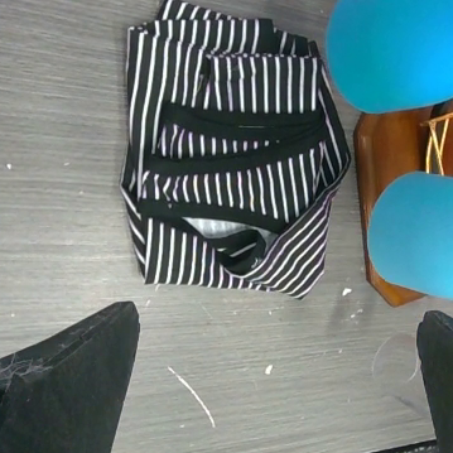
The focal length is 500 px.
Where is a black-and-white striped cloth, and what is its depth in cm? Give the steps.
Position in the image: (237, 160)
Edges: (231, 286), (242, 19)
Size in pixels = sqrt((242 - 231)^2 + (286 - 19)^2) = 267 px
True size ≈ 20.9 cm
Depth = focal length * true size / size in pixels = 500 * 20.9 / 267 = 39.1 cm
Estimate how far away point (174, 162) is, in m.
0.354
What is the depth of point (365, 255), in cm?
48.7
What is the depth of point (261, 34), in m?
0.374
